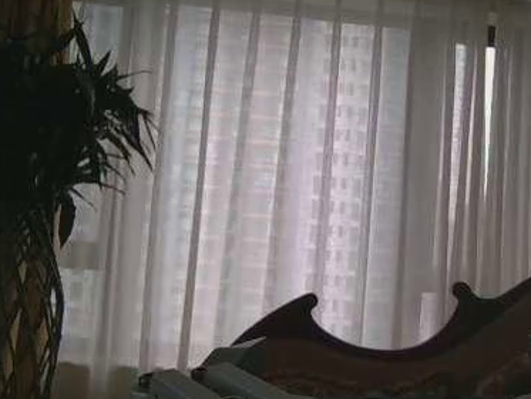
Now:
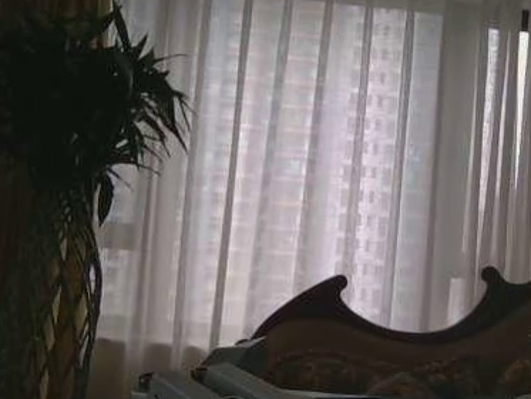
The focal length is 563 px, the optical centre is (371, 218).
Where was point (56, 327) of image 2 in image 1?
[14, 353]
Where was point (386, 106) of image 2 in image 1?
[356, 117]
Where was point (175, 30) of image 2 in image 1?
[140, 45]
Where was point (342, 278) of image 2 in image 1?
[312, 297]
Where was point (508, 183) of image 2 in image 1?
[478, 197]
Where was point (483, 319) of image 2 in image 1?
[455, 335]
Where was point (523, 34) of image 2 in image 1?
[489, 50]
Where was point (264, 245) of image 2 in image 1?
[232, 263]
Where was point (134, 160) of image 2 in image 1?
[97, 179]
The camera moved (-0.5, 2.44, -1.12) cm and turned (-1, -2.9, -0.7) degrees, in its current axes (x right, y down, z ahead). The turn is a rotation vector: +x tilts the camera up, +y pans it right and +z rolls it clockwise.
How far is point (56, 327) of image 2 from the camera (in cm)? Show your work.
Match in image 1: (14, 353)
Lens distortion: small
Without the rotation = (14, 353) rotated by (1, 2.9, 0.7) degrees = (53, 335)
Disparity in y = 335 - 327 = 8 px, too small to triangulate
Depth ≈ 235.4 cm
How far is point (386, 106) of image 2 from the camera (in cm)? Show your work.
Match in image 1: (356, 117)
Lens distortion: small
Without the rotation = (356, 117) rotated by (1, 2.9, 0.7) degrees = (386, 107)
Disparity in y = 107 - 106 = 1 px, too small to triangulate
Depth ≈ 265.8 cm
